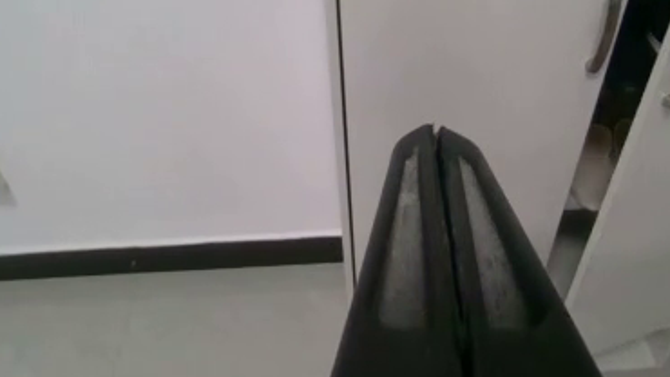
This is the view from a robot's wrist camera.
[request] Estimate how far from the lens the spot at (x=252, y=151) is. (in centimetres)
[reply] 102.5 centimeters
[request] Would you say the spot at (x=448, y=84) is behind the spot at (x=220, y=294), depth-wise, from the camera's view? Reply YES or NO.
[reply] NO
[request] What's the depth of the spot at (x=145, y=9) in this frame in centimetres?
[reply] 83.6 centimeters
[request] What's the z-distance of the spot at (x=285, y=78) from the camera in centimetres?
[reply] 91.9 centimeters
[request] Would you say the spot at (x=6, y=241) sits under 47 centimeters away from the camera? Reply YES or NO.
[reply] NO
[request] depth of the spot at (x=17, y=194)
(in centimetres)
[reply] 108.5 centimeters
